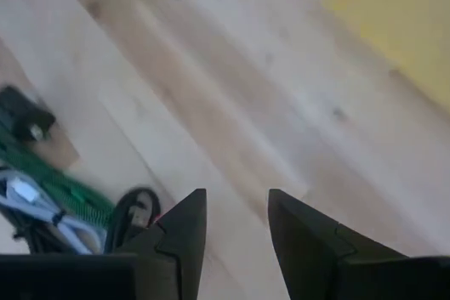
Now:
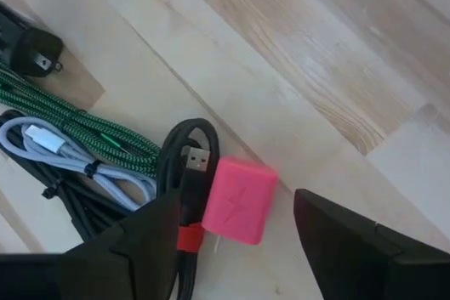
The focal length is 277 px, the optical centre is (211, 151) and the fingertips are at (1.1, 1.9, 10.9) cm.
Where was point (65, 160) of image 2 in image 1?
[37, 209]
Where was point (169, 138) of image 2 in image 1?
[122, 199]
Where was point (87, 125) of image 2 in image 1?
[61, 182]
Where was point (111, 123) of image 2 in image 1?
[80, 183]
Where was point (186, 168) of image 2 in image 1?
[131, 224]
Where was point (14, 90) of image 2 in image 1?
[8, 149]
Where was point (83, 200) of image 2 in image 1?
[45, 243]
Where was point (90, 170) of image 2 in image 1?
[56, 219]
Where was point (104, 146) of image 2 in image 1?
[71, 200]
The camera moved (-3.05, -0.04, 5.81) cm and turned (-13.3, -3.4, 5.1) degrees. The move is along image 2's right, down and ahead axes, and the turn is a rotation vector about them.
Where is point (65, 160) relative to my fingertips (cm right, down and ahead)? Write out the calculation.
Match in image 1: (37, 209)
Lens distortion: small
Corrected for the turn = (37, 209) rotated by (13.3, 3.4, -5.1) degrees = (66, 157)
Parallax in y = 157 - 160 = -3 px, too small to triangulate
Depth ≈ 17.7 cm
Right of the camera = (x - centre x) × depth / focal length = (65 - 211) × 17.7 / 277 = -9.3 cm
Down from the camera = (y - centre y) × depth / focal length = (160 - 151) × 17.7 / 277 = 0.6 cm
From the fingertips = (right, down, depth) - fingertips = (-9.3, 0.6, 17.7) - (1.1, 1.9, 10.9) = (-10.4, -1.3, 6.8) cm
If I closed now, would that point be between the fingertips? no
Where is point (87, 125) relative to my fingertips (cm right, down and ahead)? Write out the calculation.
Match in image 1: (61, 182)
Lens distortion: small
Corrected for the turn = (61, 182) rotated by (13.3, 3.4, -5.1) degrees = (83, 130)
Parallax in y = 130 - 125 = 5 px, too small to triangulate
Depth ≈ 18.4 cm
Right of the camera = (x - centre x) × depth / focal length = (87 - 211) × 18.4 / 277 = -8.2 cm
Down from the camera = (y - centre y) × depth / focal length = (125 - 151) × 18.4 / 277 = -1.7 cm
From the fingertips = (right, down, depth) - fingertips = (-8.2, -1.7, 18.4) - (1.1, 1.9, 10.9) = (-9.3, -3.6, 7.5) cm
If I closed now, would that point be between the fingertips? no
